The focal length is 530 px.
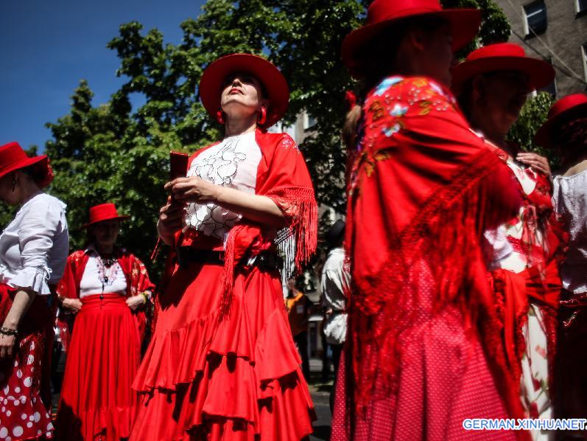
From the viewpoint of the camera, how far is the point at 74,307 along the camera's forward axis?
5.47 m

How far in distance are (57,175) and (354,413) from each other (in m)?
19.0

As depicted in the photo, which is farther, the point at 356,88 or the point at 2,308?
the point at 2,308

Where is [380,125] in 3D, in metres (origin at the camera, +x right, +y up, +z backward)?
(0.25, 0.28, -1.56)

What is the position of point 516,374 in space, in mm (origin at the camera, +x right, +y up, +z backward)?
(621, -427, -1480)

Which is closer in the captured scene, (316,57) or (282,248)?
(282,248)

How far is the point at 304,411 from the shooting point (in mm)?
2480

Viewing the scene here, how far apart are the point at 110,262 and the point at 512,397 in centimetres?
500

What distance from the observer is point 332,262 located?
5096mm

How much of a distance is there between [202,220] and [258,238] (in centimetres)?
32

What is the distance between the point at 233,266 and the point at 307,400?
0.73 meters

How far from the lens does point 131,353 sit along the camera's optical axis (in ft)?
17.9

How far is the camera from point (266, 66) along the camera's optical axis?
10.2 ft

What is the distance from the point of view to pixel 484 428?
1308 millimetres

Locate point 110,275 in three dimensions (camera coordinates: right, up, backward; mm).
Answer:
(-1909, -574, -5583)

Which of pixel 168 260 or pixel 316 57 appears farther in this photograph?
pixel 316 57

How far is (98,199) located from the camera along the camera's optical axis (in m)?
15.3

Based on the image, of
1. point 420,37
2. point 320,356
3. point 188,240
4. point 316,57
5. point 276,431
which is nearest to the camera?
point 420,37

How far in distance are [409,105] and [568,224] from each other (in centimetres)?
185

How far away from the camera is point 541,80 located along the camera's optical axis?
8.77ft

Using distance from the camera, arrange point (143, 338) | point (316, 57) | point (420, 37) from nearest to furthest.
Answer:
1. point (420, 37)
2. point (143, 338)
3. point (316, 57)

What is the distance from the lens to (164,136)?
544 inches

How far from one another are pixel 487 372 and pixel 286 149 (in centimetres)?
180
